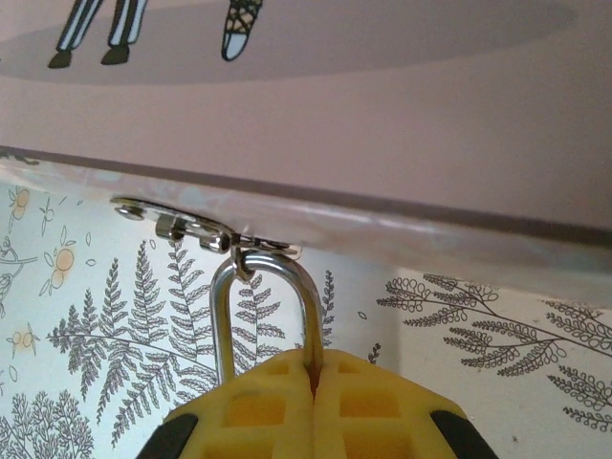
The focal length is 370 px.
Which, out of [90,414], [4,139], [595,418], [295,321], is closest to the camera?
[4,139]

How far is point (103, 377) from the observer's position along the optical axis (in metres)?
0.16

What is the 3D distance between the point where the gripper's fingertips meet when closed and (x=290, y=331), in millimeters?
36

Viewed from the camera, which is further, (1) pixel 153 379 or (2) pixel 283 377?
(1) pixel 153 379

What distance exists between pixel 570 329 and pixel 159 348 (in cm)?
14.1

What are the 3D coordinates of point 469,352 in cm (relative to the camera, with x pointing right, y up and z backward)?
(4.5, -3.5, -10.5)

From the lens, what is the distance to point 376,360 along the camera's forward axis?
11.5 centimetres

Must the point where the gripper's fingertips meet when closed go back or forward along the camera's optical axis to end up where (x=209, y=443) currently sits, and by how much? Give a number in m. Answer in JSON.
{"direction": "back", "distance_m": 0.037}

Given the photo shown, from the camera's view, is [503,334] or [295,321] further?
[295,321]

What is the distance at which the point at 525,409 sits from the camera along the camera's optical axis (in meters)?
0.10

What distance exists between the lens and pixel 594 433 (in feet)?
0.30

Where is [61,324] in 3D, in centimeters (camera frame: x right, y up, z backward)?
(-11.7, -4.5, -17.5)

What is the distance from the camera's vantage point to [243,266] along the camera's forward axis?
81 millimetres

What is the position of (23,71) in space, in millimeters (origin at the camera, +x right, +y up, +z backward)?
(-53, 29, -68)

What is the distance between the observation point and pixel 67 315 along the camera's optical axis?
17.5cm

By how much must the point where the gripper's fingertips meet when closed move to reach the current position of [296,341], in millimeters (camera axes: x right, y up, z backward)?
(-5, -3, -33)

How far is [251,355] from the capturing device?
0.13 m

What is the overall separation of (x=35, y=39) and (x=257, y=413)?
8.3 centimetres

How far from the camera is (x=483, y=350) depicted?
0.10 meters

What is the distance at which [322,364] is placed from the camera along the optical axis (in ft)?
0.27

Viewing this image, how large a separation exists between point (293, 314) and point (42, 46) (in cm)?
9.8

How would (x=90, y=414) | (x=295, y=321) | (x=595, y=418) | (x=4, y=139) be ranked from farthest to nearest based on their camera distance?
(x=90, y=414) > (x=295, y=321) > (x=595, y=418) > (x=4, y=139)

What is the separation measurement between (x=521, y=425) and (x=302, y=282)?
7.2 cm

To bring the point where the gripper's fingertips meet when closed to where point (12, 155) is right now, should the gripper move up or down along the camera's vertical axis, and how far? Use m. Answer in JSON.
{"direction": "up", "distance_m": 0.048}

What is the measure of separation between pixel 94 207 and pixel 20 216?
61 mm

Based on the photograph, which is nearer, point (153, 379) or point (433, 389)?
point (433, 389)

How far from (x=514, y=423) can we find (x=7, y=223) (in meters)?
0.26
